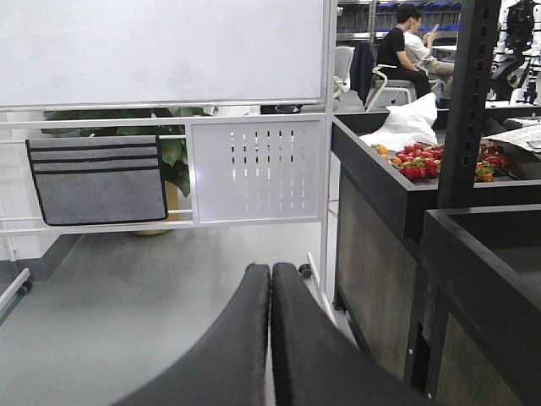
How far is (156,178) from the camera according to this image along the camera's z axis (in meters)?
1.361

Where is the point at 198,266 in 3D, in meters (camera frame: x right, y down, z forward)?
(-0.329, 0.357, 1.975)

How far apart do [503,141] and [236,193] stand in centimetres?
81.2

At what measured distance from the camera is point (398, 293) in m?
0.994

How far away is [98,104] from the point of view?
1.277 m

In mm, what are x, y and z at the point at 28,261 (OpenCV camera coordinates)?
(-1040, 311, 1838)

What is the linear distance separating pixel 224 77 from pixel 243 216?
18.64 inches

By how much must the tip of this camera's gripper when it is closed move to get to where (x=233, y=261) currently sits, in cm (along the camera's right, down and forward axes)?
(-16.5, 31.3, 188.2)

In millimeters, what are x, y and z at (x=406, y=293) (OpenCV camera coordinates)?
(311, 232, 949)

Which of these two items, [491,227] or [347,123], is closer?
[491,227]

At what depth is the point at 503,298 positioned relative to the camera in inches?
20.54

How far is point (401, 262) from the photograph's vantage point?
0.968m

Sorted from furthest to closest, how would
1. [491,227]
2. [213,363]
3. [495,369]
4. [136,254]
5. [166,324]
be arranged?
[136,254]
[166,324]
[491,227]
[495,369]
[213,363]

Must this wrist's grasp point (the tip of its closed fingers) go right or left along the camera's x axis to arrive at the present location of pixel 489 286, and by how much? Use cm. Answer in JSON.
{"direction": "right", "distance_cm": 28.7}

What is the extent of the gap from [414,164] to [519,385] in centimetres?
60.4

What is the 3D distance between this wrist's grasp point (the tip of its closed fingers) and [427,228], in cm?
64.8

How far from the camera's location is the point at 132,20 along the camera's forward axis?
1.213m

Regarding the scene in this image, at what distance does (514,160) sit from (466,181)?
0.528 m

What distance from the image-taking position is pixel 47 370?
4.507ft

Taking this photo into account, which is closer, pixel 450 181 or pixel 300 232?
pixel 450 181

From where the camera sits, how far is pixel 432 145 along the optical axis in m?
1.283

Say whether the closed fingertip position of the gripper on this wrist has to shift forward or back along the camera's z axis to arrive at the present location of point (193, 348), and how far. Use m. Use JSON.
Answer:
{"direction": "back", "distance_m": 0.045}

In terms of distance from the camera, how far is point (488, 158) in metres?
1.116

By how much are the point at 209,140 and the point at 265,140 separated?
0.181 m

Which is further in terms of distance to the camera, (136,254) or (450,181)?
(136,254)

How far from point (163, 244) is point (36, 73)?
1142 millimetres

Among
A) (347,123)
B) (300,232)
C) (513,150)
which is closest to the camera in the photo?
(513,150)
